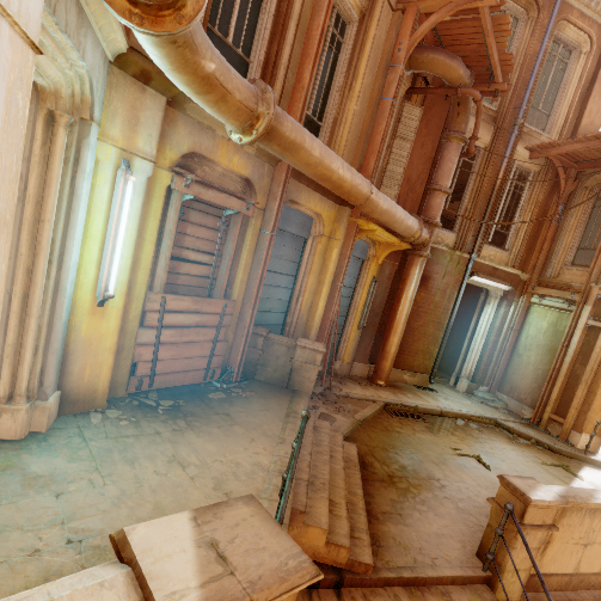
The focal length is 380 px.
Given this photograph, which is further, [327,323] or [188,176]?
[327,323]

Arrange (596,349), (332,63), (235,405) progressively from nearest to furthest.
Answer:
(235,405) → (332,63) → (596,349)

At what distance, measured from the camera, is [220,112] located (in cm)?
431

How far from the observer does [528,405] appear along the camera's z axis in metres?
12.0

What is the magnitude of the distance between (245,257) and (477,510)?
5738 millimetres

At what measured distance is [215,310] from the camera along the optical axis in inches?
250

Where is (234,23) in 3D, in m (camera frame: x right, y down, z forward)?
(-0.95, -4.00, 5.90)

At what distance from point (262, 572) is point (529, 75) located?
14.7 meters

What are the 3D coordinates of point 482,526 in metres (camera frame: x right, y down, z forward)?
(2.80, 3.49, 5.59)

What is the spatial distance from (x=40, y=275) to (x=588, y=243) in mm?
14517

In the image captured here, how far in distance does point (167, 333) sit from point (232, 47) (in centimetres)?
436

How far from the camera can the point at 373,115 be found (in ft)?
27.9

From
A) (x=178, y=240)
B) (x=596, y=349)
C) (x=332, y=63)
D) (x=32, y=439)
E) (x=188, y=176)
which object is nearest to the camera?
(x=32, y=439)

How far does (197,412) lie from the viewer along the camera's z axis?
18.0 ft

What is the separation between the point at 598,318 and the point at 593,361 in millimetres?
1271

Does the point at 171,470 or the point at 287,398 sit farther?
the point at 287,398

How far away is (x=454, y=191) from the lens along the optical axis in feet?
61.7

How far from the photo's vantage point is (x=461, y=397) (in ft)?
41.2

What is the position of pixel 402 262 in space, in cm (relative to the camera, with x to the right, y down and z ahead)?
(308, -111, 1160)

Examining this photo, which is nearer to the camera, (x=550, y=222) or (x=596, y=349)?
(x=596, y=349)

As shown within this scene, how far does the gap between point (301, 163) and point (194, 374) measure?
3.73 meters

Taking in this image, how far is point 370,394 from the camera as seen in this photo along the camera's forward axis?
33.4 ft

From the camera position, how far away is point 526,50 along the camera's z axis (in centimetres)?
1167
